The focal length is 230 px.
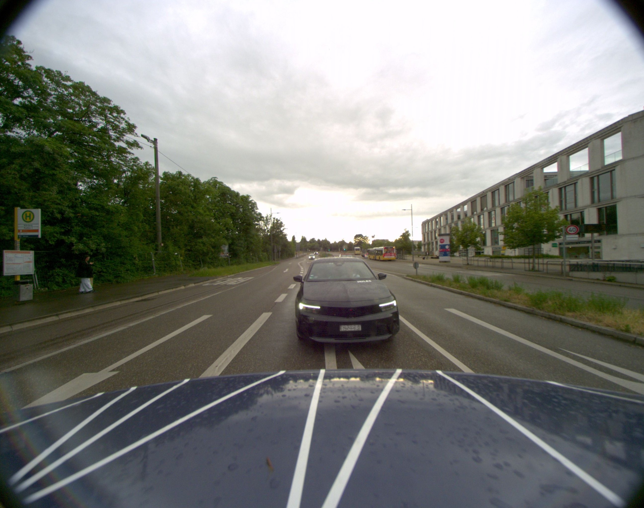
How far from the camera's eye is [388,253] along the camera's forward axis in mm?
46108

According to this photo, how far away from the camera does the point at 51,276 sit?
11.0m

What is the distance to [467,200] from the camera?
2288 inches

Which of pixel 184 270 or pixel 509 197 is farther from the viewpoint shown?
pixel 509 197

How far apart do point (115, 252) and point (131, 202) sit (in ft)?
15.4

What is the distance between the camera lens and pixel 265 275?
19.6m

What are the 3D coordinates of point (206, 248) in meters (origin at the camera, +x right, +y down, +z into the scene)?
(-12.32, -0.85, 23.75)

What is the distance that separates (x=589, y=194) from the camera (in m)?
27.8

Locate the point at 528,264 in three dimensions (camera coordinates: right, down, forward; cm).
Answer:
(2246, 85, 2472)

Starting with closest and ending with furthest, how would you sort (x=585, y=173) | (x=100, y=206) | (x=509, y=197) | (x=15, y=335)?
(x=15, y=335) → (x=100, y=206) → (x=585, y=173) → (x=509, y=197)

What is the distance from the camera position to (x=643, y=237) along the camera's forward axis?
22.9 meters

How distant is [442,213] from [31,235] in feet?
275

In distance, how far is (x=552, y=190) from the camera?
32895 millimetres

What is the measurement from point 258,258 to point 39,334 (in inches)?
1601

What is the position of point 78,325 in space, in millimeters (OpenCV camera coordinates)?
(-6890, 1933, 6367)

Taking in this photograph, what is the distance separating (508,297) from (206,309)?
1003cm

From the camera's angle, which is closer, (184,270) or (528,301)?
(528,301)

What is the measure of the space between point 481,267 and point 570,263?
7993 millimetres

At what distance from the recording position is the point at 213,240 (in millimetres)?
24536

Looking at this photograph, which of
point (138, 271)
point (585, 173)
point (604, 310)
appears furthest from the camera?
point (585, 173)

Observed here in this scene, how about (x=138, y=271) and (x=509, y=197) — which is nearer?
(x=138, y=271)

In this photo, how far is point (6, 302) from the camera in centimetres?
889

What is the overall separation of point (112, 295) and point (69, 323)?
390 centimetres
